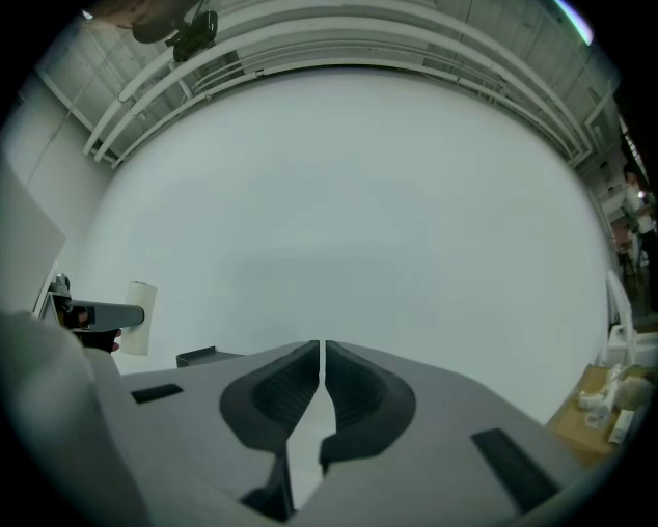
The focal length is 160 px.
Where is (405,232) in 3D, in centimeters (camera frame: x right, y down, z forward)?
(14.4, -5.8, 27.6)

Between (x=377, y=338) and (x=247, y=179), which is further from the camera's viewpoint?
(x=247, y=179)

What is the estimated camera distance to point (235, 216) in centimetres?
30.7

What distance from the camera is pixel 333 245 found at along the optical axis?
275 millimetres

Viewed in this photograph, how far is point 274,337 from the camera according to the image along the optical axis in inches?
9.37

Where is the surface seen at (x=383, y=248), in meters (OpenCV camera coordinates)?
(0.097, -0.027, 0.270)

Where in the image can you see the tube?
(143, 296)

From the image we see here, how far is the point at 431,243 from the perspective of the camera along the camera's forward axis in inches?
10.57

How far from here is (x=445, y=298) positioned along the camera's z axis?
0.240m

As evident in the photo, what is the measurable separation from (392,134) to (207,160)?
583mm

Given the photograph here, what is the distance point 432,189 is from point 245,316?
46.8cm

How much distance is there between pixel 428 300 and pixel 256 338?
0.987 ft

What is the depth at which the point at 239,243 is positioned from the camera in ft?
0.942

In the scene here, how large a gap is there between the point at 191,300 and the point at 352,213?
376 millimetres

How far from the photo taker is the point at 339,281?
0.257 meters

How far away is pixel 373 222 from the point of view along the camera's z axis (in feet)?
0.933

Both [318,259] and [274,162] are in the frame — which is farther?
[274,162]

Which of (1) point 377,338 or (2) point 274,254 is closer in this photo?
(1) point 377,338
